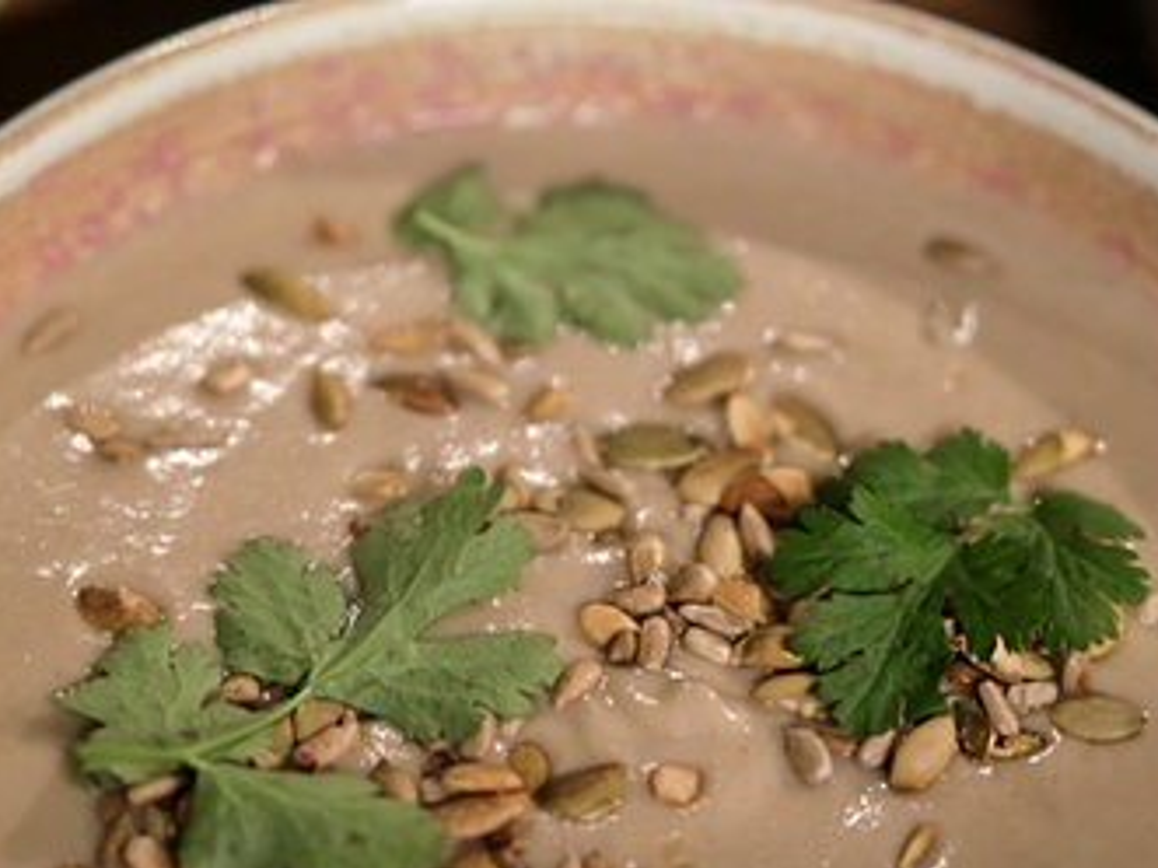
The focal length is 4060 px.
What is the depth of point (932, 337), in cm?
46.2
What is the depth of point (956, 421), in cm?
45.3
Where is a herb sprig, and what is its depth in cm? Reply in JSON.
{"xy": [320, 663], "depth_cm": 41.8}
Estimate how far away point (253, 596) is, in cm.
42.5
